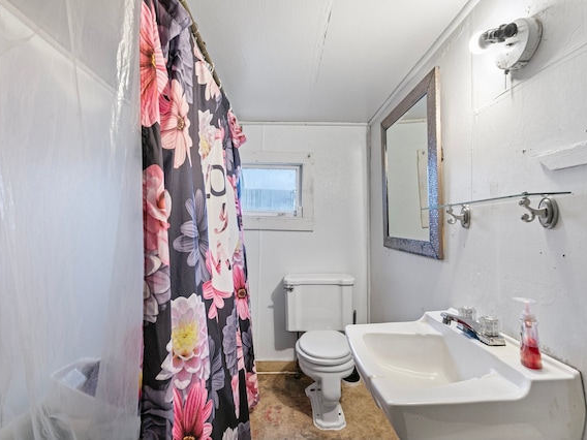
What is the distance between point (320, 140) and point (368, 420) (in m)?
1.95

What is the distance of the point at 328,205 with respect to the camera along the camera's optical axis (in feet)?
7.02

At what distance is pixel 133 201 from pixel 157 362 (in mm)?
406

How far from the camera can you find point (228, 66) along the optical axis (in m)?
1.43

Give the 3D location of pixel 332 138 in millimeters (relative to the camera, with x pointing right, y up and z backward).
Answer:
(314, 669, -2158)

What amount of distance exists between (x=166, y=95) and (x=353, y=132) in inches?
66.7

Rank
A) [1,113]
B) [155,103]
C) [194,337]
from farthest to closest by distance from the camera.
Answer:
[194,337], [155,103], [1,113]

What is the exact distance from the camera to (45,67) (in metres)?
0.44

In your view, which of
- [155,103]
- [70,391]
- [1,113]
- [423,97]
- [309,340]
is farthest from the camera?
[309,340]

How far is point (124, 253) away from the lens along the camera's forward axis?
22.1 inches

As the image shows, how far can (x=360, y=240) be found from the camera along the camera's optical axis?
2.14m

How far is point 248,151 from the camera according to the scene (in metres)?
2.13

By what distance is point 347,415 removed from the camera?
1.58 meters

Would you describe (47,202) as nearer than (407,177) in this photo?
Yes

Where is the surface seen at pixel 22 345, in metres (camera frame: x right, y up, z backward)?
(-0.43, -0.20, -0.39)

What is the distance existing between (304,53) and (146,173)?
1.07 meters

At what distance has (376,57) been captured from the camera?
137 centimetres

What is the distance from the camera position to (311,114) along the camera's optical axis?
2.01 metres

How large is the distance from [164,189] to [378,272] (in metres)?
1.67

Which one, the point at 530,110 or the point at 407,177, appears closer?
the point at 530,110

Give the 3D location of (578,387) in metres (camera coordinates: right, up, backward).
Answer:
(0.69, -0.41, -0.66)

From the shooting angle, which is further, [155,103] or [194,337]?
[194,337]

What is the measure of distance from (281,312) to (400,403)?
1527 millimetres
